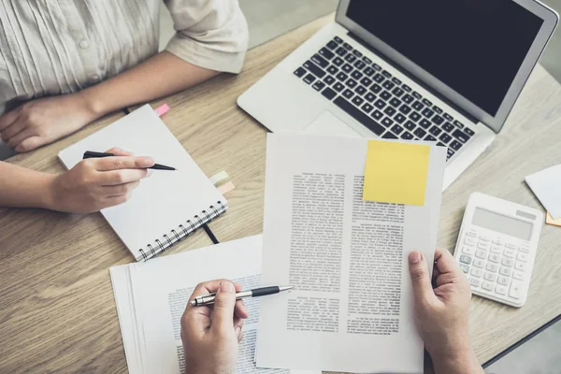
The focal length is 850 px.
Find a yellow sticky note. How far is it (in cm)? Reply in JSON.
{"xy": [395, 172], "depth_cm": 105.3}
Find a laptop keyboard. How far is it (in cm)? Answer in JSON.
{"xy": [379, 98], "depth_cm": 121.2}
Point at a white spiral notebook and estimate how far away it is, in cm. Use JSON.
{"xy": [156, 193], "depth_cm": 114.4}
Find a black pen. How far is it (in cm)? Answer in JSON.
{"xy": [240, 294], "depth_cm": 105.0}
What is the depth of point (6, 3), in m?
1.12
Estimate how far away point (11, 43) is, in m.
1.15
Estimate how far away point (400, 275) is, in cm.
105.8
